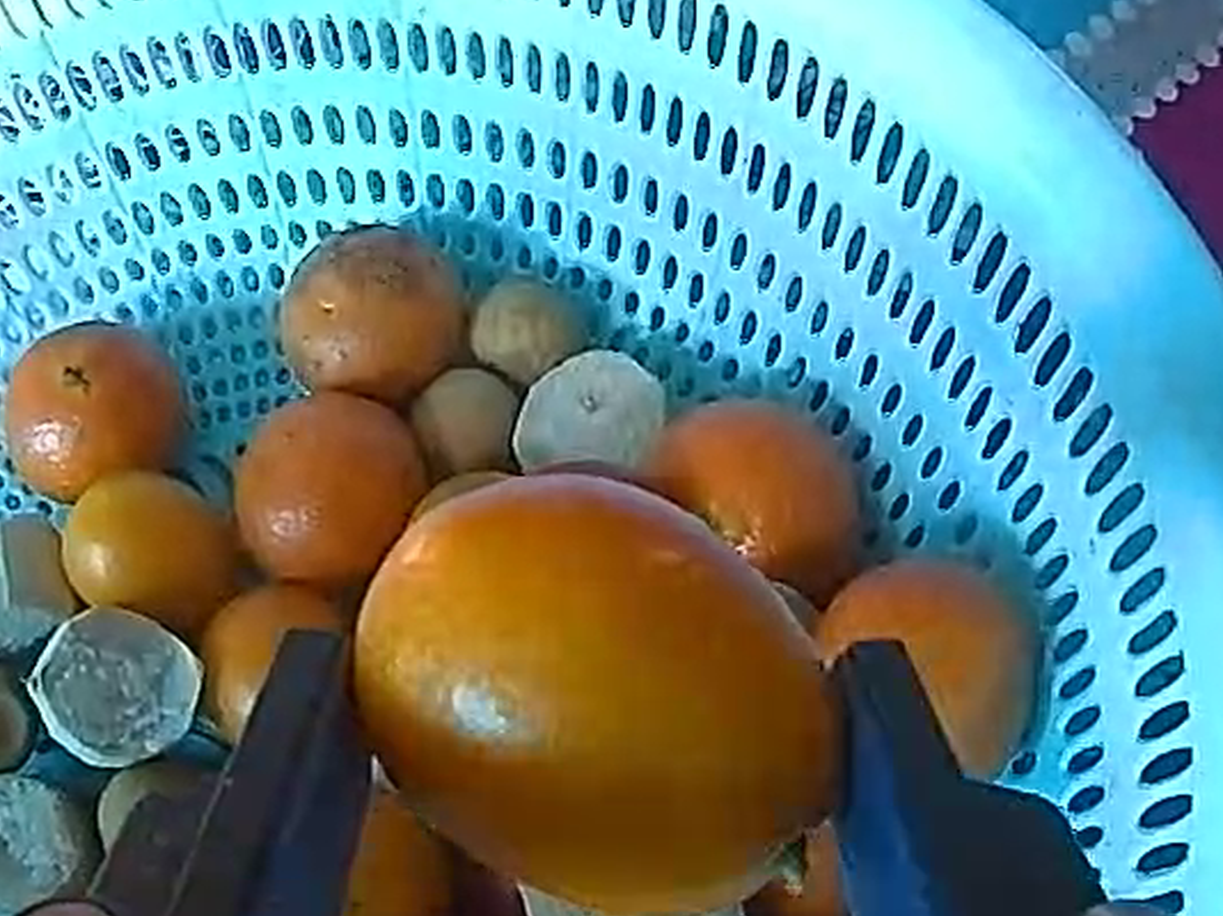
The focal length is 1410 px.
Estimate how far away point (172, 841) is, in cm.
8.6
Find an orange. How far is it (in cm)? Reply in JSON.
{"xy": [594, 697], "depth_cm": 10.0}
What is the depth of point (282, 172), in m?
0.31
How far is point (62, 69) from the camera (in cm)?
28.2
